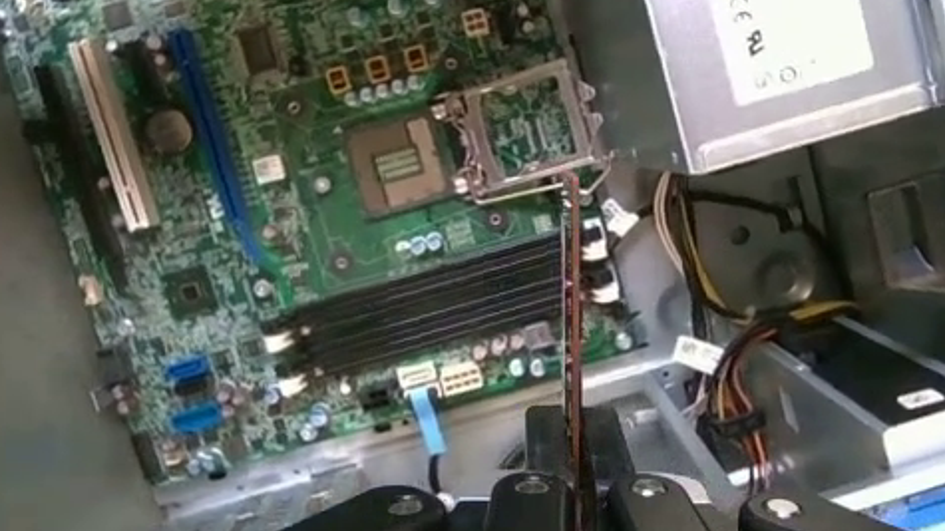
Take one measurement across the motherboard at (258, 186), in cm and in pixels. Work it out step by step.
Physical span: about 25.0 cm
Edge pixels: (67, 242), (589, 91)
Span in the image = sqrt((589 - 67)^2 + (242 - 91)^2) = 543 px
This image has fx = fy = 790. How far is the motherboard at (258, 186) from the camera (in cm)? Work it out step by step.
Distance from the camera = focal length * physical span / span in the image = 790 * 25.0 / 543 = 36.4 cm
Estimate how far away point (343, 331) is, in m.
0.368
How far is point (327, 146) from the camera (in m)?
0.365
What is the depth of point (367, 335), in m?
0.369
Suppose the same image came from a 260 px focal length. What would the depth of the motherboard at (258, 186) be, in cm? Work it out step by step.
Distance from the camera = focal length * physical span / span in the image = 260 * 25.0 / 543 = 12.0 cm
